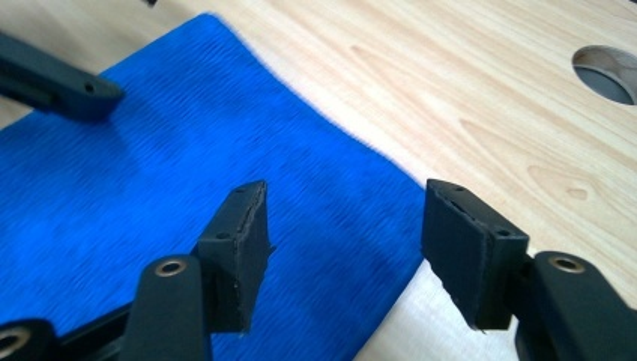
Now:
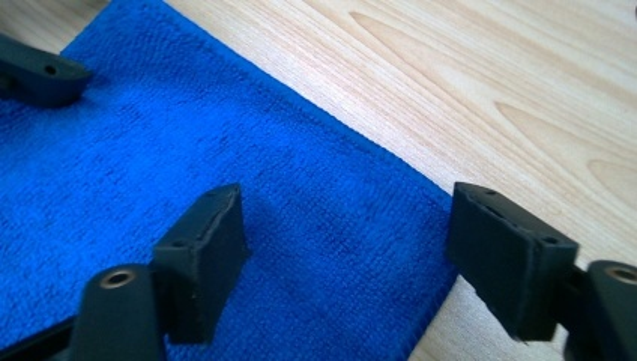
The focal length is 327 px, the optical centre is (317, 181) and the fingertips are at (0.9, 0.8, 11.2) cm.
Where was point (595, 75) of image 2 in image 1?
[538, 105]
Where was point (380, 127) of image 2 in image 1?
[372, 133]
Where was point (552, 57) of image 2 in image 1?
[506, 90]
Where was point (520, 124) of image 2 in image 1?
[478, 137]
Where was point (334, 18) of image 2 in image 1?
[339, 50]
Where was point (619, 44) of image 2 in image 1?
[558, 83]
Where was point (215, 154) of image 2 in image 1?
[249, 150]
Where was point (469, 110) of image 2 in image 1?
[440, 124]
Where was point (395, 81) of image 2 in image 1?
[384, 100]
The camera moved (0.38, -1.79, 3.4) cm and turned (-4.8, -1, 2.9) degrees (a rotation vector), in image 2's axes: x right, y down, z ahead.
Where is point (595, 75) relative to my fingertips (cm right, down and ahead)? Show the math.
Match in image 1: (538, 105)
Lens distortion: small
Corrected for the turn = (538, 105) rotated by (4.8, 1, -2.9) degrees = (547, 63)
Shift in x = 547 - 595 = -48 px
Pixels from centre = 547 - 317 = 230 px
Depth = (focal length * move right - pixels from centre * move ahead) / shift = (327 * 0.38 - 230 * 3.4) / (-48) = (124.26 - 782) / (-48) = -657.74 / (-48) = 13.7 cm
Right of the camera ≈ 11.8 cm
Down from the camera ≈ -4.5 cm
From the fingertips = (right, down, depth) - fingertips = (11.8, -4.5, 13.7) - (0.9, 0.8, 11.2) = (10.9, -5.3, 2.5) cm
Between the fingers? no
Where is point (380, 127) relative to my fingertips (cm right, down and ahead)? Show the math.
Match in image 1: (372, 133)
Lens distortion: small
Corrected for the turn = (372, 133) rotated by (4.8, 1, -2.9) degrees = (376, 101)
Shift in y = 101 - 127 = -26 px
Pixels from centre = 101 - 181 = -80 px
Depth = (focal length * move down - pixels from centre * move ahead) / shift = (327 * (-1.79) - (-80) * 3.4) / (-26) = (-585.33 - (-272)) / (-26) = -313.33 / (-26) = 12.1 cm
Right of the camera = (x - centre x) * depth / focal length = (380 - 317) * 12.1 / 327 = 2.3 cm
Down from the camera = (y - centre y) * depth / focal length = (127 - 181) * 12.1 / 327 = -2.0 cm
From the fingertips = (right, down, depth) - fingertips = (2.3, -2.0, 12.1) - (0.9, 0.8, 11.2) = (1.4, -2.8, 0.9) cm
Between the fingers? no
